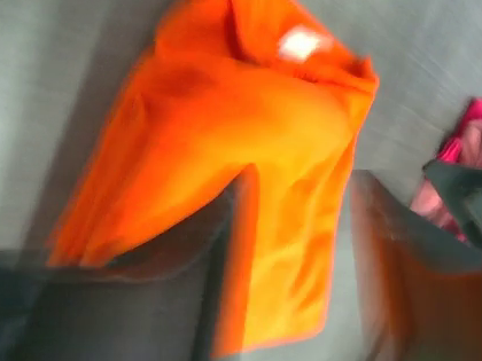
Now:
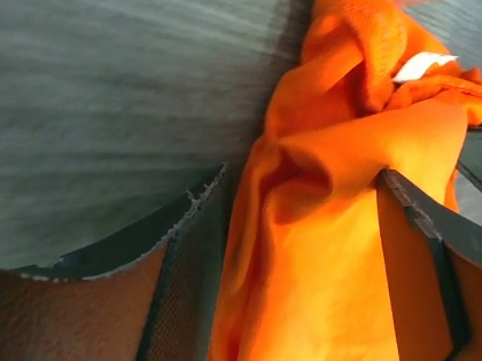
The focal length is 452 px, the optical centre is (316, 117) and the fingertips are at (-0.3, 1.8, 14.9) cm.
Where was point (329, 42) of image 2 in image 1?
out of view
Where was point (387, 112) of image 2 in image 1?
[265, 69]
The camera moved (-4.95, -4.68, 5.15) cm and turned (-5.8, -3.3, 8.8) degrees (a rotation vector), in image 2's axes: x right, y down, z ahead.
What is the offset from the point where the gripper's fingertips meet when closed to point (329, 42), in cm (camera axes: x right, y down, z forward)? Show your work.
Match in image 1: out of view, so can't triangulate
Depth by eye ~ 14.7 cm
Right of the camera = (x - centre x) * depth / focal length = (329 - 316) * 14.7 / 452 = 0.4 cm
Down from the camera = (y - centre y) * depth / focal length = (42 - 117) * 14.7 / 452 = -2.4 cm
From the fingertips = (right, down, depth) - fingertips = (0.4, -2.4, 14.7) - (-0.3, 1.8, 14.9) = (0.7, -4.2, -0.2) cm
Is that point where the fingertips would close? no
